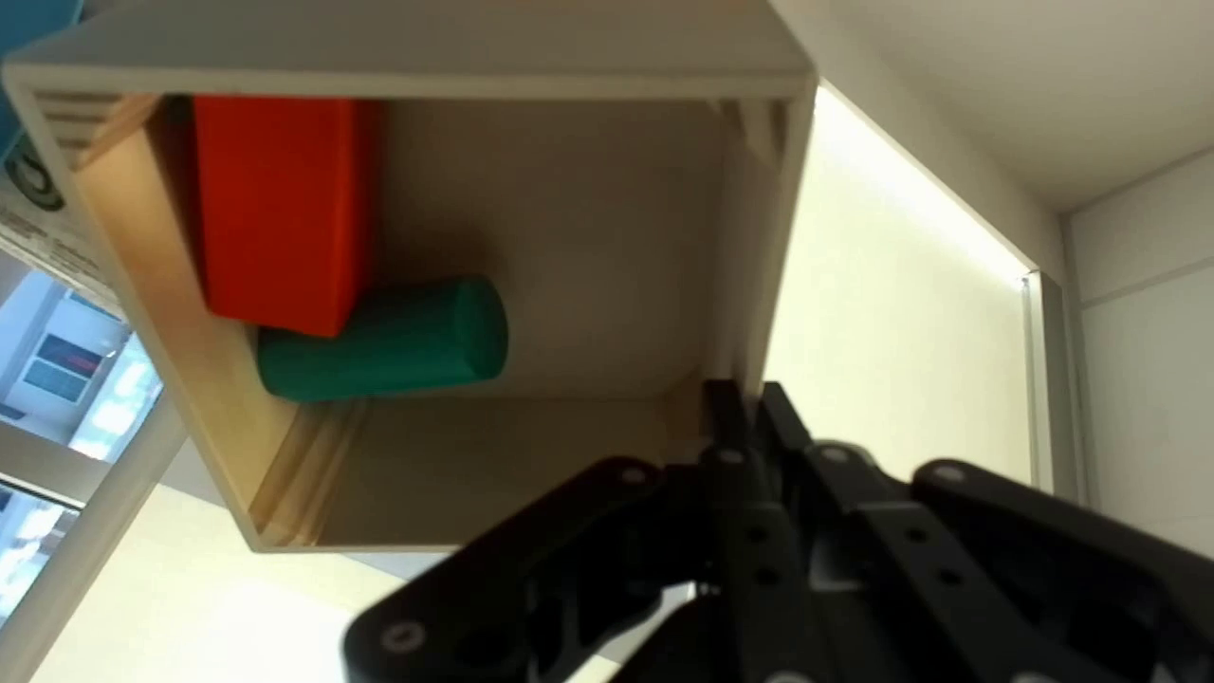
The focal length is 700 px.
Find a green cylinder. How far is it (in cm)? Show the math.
Position in the image: (423, 340)
Endpoints: (258, 364), (506, 323)
Size in the image = √((506 - 258)² + (364 - 323)²) = 251 px
True size ≈ 6.8 cm
Depth = focal length × true size / size in the image = 700 × 6.8 / 251 = 19.0 cm
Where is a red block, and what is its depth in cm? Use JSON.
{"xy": [288, 174], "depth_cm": 15.4}
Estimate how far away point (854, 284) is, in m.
1.264
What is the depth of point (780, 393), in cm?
15.8
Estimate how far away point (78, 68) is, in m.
0.110
